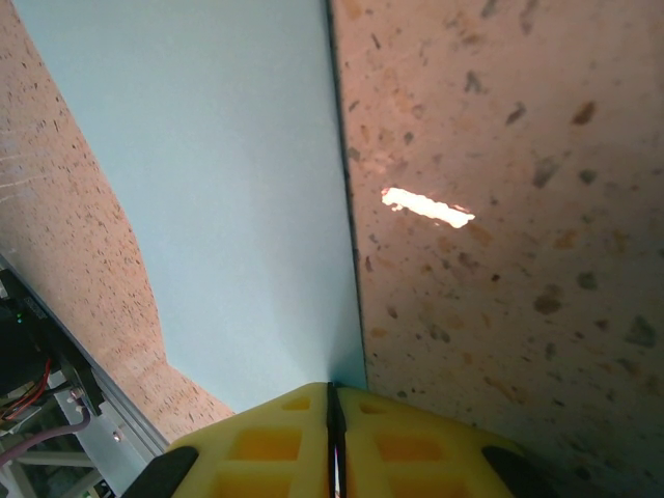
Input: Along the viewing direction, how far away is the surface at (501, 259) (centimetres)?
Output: It's roughly 5.2 centimetres from the lens.
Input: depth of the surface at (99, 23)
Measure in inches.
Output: 3.8 inches, roughly.
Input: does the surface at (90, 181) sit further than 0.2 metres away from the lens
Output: no
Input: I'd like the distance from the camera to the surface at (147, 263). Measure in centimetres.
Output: Depth: 13.8 centimetres.
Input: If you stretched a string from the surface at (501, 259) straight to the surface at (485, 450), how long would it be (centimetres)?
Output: The distance is about 3.0 centimetres.
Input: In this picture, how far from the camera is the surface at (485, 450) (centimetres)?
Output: 6.1 centimetres or so.
